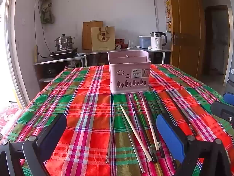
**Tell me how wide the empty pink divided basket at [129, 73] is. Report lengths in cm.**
14.3 cm

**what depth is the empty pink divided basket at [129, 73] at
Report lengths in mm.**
382 mm

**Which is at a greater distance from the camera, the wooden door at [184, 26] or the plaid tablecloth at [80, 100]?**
The wooden door

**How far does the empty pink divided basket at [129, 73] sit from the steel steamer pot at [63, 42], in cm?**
128.9 cm

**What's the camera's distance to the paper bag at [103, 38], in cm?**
141.0 cm

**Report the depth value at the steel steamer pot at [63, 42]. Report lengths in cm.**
134.3 cm

